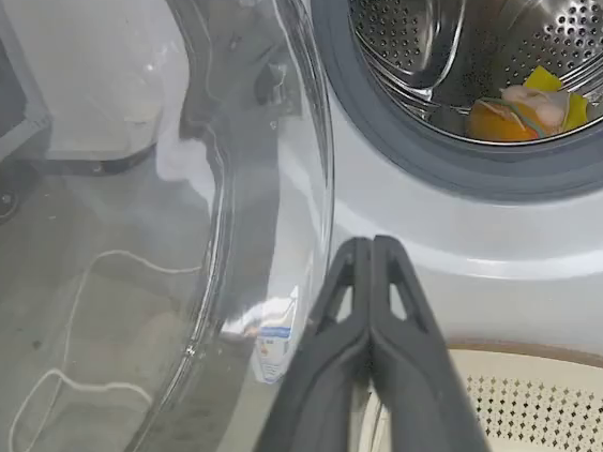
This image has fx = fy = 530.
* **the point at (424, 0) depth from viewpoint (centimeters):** 72.9
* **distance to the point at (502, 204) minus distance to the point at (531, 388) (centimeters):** -7.7
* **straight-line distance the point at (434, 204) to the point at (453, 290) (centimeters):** 9.8
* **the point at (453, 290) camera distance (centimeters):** 51.8
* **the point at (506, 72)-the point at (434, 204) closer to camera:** point at (434, 204)
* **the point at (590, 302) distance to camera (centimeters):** 48.5
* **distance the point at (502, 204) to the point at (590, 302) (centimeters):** 14.1
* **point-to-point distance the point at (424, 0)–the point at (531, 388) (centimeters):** 54.1
